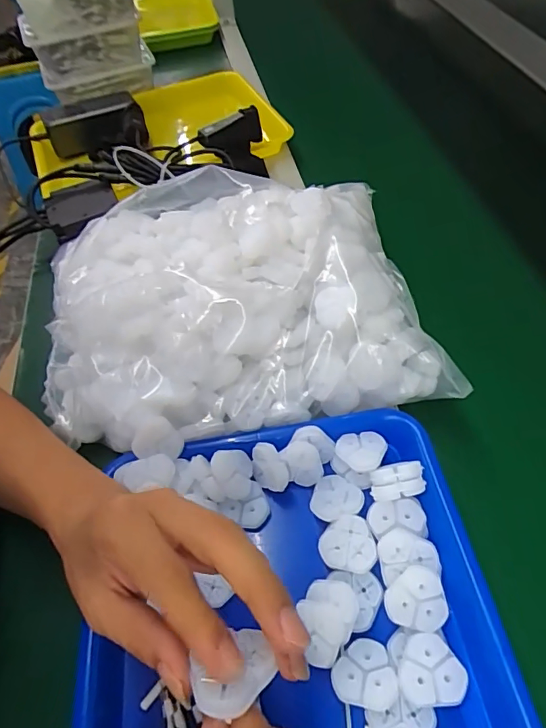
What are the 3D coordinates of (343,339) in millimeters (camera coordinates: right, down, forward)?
(55, -19, 375)

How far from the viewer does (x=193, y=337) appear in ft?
1.184

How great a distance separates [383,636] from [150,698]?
147mm

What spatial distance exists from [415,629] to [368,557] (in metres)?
0.048

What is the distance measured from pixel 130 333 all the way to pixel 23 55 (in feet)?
5.181

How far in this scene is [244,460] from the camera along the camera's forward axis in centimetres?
36.2

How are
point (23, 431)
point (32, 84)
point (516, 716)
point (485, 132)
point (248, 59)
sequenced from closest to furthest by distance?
point (516, 716)
point (23, 431)
point (248, 59)
point (485, 132)
point (32, 84)

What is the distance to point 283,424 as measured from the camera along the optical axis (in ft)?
1.221

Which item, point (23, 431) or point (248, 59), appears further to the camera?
point (248, 59)

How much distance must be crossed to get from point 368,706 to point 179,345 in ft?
0.849

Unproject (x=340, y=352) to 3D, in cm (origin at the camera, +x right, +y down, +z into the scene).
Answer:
(5.3, -0.9, 37.7)

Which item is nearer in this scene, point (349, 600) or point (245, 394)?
point (349, 600)

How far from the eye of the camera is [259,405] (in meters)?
0.370

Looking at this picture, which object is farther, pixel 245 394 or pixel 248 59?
pixel 248 59

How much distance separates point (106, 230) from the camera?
0.480m

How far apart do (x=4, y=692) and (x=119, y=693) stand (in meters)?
0.084

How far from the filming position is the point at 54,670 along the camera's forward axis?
0.327 m

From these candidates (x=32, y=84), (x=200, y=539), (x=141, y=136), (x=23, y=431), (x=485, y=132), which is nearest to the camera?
(x=200, y=539)

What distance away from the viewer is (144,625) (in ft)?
0.698

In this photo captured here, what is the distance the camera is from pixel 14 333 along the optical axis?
1.488m

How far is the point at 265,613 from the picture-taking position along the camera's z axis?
0.595 ft

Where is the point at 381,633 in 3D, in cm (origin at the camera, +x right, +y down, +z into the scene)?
(6.8, 16.8, 29.9)

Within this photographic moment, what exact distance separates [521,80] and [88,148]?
98.2 cm
